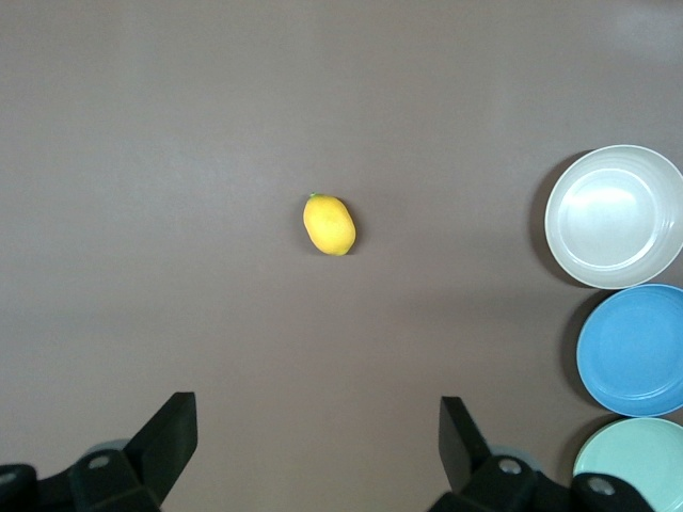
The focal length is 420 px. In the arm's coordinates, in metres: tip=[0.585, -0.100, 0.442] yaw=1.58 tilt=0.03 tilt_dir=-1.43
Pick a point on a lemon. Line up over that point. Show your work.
Lemon: pixel (328, 223)
Where the gripper would land: (347, 275)
Error right in the image ≈ -0.023 m
Error up in the image ≈ 0.076 m
Image right, in the arm's axes = (cos(yaw), sin(yaw)) = (cos(1.58), sin(1.58)) = (-0.009, 1.000)
Image up, in the arm's axes = (-sin(yaw), cos(yaw)) = (-1.000, -0.009)
Move = error right × image right + error up × image up = -0.023 × (-0.009, 1.000) + 0.076 × (-1.000, -0.009) = (-0.076, -0.024) m
Target = tip + move = (0.585, -0.100) + (-0.076, -0.024) = (0.509, -0.124) m
Distance to move = √((-0.076)² + (-0.024)²) = 0.080 m
Already lined up (within 0.02 m)? 0.080 ≥ 0.02, so no
